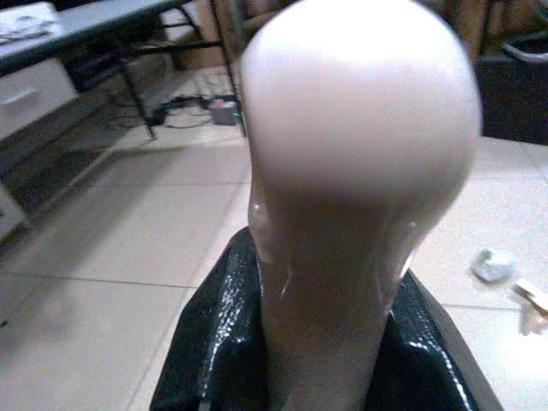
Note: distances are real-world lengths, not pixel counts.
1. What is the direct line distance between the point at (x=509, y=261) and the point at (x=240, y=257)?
~0.920 metres
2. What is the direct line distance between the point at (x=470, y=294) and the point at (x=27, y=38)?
~1.147 metres
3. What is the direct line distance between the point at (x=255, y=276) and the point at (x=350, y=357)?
~0.020 metres
